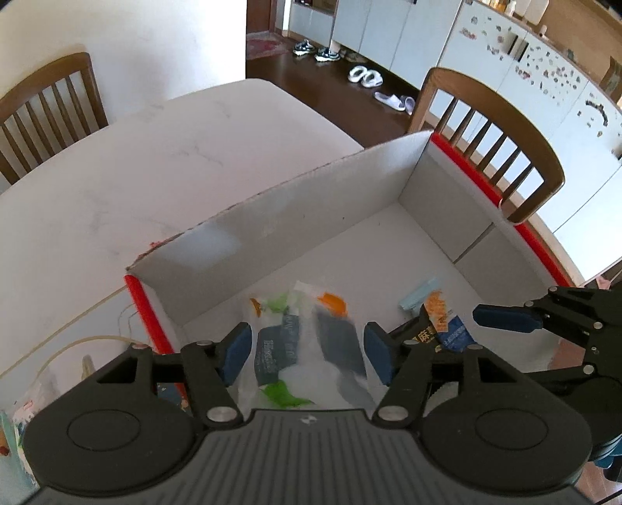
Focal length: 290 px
Q1. Please compare pixel x=269, y=44 and pixel x=400, y=257 and say which is nearer to the camera.
A1. Pretty sure it's pixel x=400, y=257.

Q2. From the camera's viewpoint, is pixel x=168, y=190 closer in than pixel x=87, y=133?
A2. Yes

Q3. I want to know how far pixel x=485, y=79 is from the camera. Report lengths in centimeters. Round it.
A3. 122 cm, roughly.

Q4. How far into the scene is pixel x=167, y=340, counting from the camera (centimeters)? Round it.
A4. Somewhere near 13 cm.

Q5. Under 10 cm from the camera, pixel x=322, y=242?
A5. No

